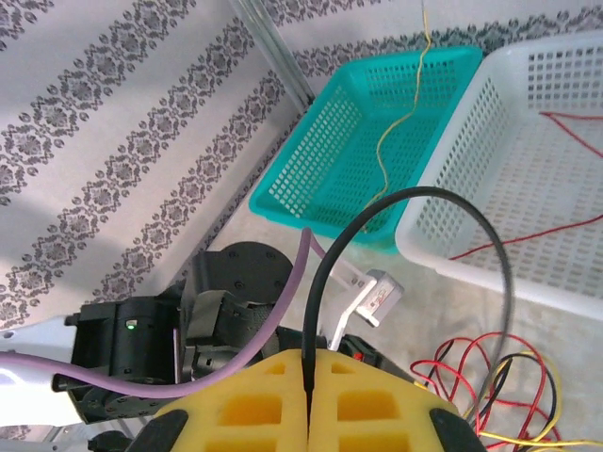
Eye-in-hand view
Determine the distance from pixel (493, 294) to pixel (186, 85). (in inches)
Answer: 25.4 inches
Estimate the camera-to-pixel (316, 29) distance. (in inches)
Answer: 29.1 inches
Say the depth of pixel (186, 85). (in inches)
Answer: 28.4 inches
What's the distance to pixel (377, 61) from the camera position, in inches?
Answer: 25.3 inches
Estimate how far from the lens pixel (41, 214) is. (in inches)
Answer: 23.7 inches
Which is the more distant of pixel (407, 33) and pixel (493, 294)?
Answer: Pixel (407, 33)
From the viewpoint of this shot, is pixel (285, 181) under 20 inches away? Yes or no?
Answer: No
